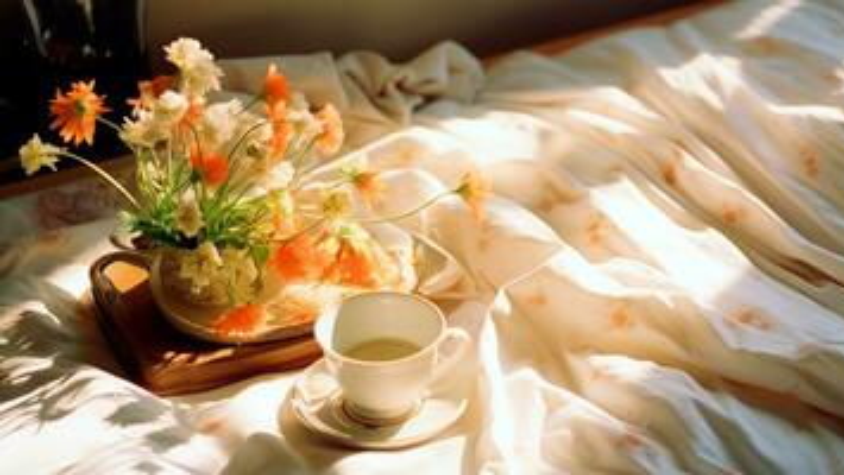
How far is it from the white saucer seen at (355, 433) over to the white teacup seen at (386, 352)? I'd say 0.07 metres.
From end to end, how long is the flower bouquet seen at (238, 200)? Roughly 0.34 metres at its longest.
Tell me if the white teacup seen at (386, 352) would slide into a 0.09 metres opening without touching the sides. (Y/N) N
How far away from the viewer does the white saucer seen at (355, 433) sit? Its depth is about 1.51 metres.
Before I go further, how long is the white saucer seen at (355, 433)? 0.14 metres.
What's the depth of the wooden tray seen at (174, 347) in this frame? The camera is 1.59 metres from the wooden tray seen at (174, 347).
